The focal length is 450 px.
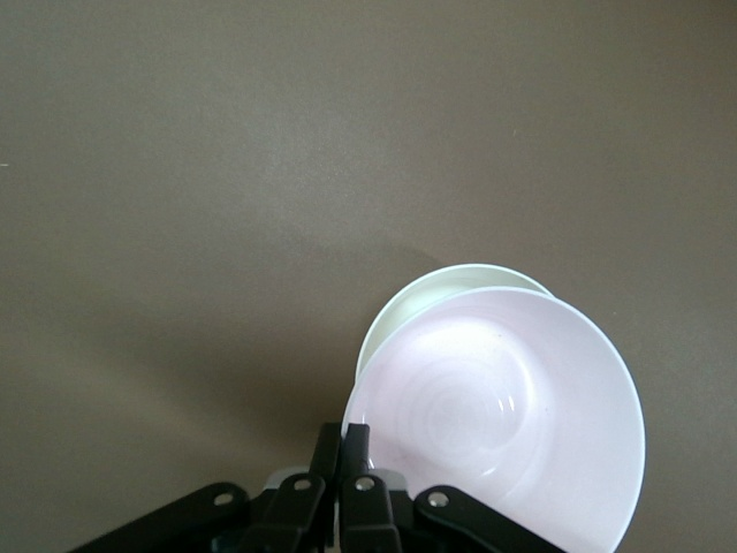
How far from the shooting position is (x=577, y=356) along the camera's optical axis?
174 mm

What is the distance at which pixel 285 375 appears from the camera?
25.5 centimetres

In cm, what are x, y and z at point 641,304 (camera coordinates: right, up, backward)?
(16.8, -1.4, -27.6)

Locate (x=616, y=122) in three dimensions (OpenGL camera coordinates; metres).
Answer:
(0.148, 0.096, -0.268)

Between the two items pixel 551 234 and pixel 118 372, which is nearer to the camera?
pixel 118 372

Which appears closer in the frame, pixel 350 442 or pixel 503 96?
pixel 350 442

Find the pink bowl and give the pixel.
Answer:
[501, 416]

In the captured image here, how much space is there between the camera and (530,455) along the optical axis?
0.643 ft

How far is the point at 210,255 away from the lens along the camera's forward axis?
0.247m

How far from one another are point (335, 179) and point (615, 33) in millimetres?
189

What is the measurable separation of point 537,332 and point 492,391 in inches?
1.54

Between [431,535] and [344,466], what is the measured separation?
0.034 meters

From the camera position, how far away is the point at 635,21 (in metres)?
0.265

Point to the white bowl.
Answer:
(443, 289)

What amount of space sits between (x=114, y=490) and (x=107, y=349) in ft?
0.262

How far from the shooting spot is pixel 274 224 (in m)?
0.250

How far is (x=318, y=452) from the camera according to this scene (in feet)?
0.454

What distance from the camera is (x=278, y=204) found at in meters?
0.249

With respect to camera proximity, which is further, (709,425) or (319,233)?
(709,425)
